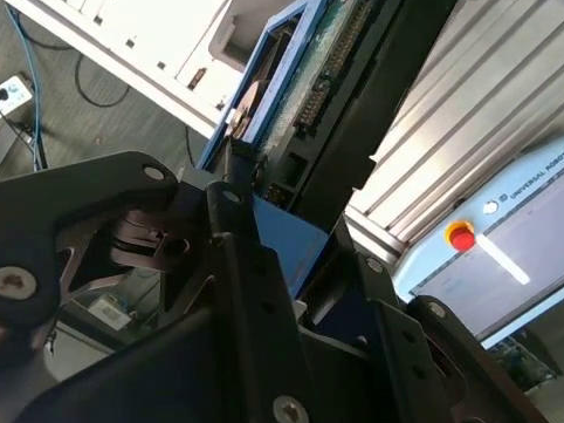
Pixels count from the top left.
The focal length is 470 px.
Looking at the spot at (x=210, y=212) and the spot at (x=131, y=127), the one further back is the spot at (x=131, y=127).
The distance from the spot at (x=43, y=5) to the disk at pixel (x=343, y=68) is 47 centimeters.
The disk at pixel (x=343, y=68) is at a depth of 13 centimeters.
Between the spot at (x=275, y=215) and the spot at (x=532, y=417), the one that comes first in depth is the spot at (x=532, y=417).
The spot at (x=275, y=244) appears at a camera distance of 12 centimeters.
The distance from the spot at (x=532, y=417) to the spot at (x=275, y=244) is 7 centimeters.
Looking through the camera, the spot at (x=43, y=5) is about 47 centimeters away.
